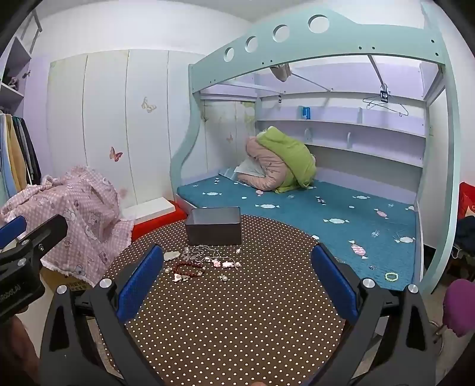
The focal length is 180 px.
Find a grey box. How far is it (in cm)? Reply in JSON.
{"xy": [207, 225], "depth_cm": 45.1}
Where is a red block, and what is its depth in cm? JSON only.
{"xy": [144, 228], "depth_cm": 127.2}
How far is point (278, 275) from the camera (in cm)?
35.8
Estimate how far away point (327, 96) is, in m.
1.460
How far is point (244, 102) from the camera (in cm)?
200.1
